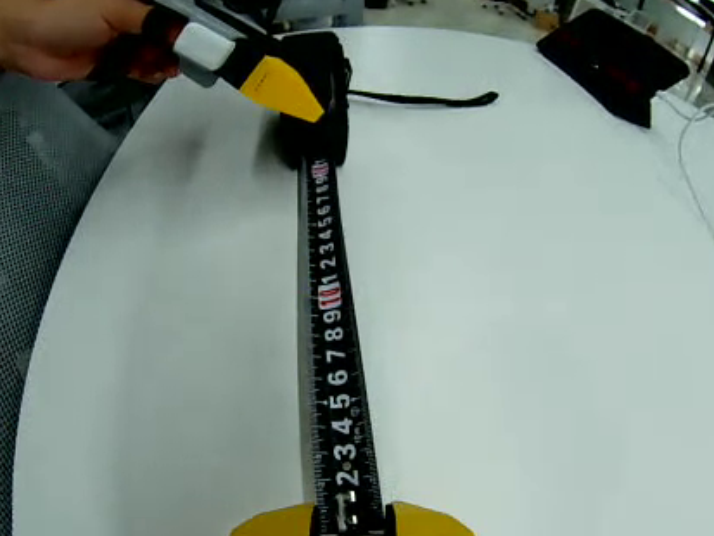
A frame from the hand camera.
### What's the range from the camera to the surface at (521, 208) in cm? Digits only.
22.6

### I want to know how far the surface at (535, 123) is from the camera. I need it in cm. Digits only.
29.9

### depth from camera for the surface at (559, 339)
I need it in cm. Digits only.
17.0

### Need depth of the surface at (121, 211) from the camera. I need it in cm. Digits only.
23.2

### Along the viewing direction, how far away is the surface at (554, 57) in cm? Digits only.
43.1

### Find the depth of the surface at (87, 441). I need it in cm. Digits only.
13.4

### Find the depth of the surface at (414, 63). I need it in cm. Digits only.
37.2

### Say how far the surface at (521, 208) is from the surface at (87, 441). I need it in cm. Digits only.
29.4

